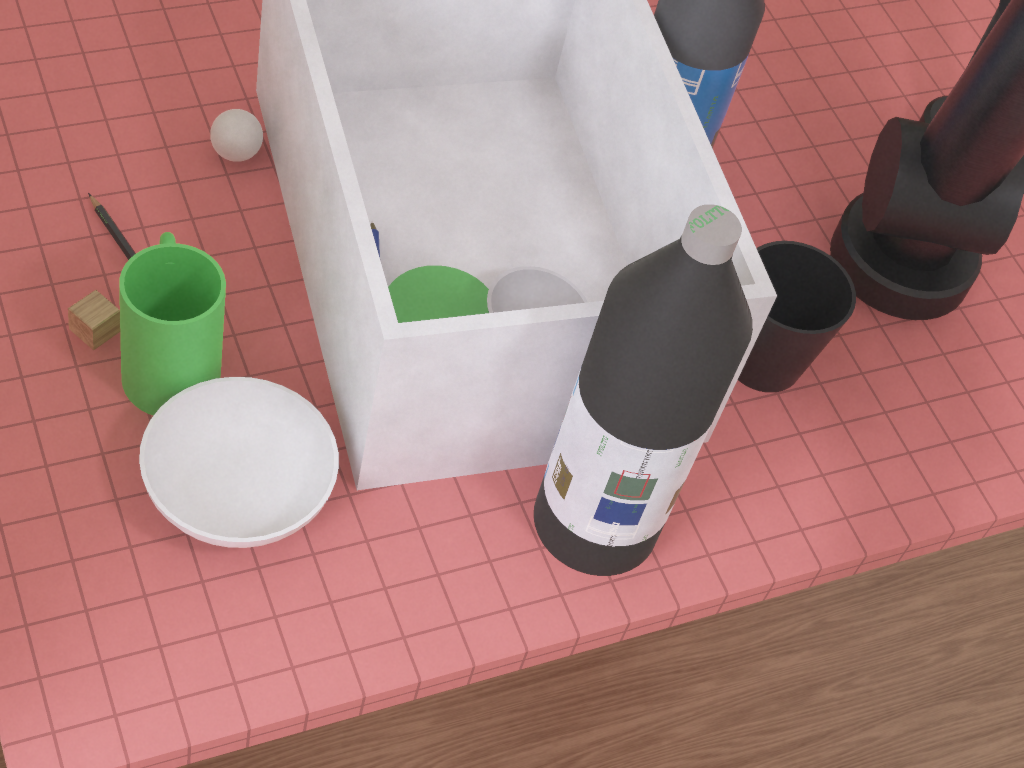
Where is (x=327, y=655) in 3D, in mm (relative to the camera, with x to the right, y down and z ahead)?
(-117, 172, 1082)

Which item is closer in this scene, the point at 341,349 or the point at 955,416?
the point at 341,349

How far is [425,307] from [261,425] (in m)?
0.16

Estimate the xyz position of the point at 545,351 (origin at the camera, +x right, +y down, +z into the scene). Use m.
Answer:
(0.021, -0.021, 1.079)

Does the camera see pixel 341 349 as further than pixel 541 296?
No

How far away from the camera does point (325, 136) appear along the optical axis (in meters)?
1.12

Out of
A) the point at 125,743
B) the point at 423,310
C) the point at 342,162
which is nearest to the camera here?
the point at 125,743

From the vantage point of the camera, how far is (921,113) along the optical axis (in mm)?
1480

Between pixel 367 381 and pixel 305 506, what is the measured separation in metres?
0.10

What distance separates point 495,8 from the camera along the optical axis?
4.395 feet

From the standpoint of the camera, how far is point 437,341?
1.04 m

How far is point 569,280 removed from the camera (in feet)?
4.25

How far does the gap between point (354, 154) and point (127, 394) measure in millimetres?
287

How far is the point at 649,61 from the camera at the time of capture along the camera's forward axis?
1.23 m

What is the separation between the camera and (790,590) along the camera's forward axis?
1198 millimetres

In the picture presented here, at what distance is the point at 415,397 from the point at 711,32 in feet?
1.16

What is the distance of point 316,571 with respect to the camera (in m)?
1.12
